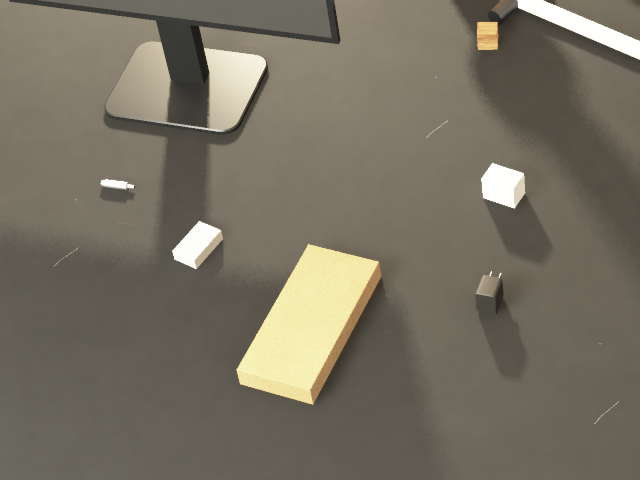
Input: From this vantage point, how far off is the block at (503, 185)?
Output: 255 cm.
Input: Distance of the spot at (371, 292) from the lens?
Output: 249 cm.
Input: What's the depth to the plug at (489, 294)?
Output: About 242 cm from the camera.
Input: What's the as-the-crow-flies distance from the block at (503, 185) to the plug at (489, 294)?
Output: The distance is about 20 cm.
Input: Determine whether the box at (309, 324) is positioned at a distance of less than 400 cm from the camera.
Output: Yes.
Input: How much distance separates the camera from the spot at (235, 71)?
Output: 282 cm.
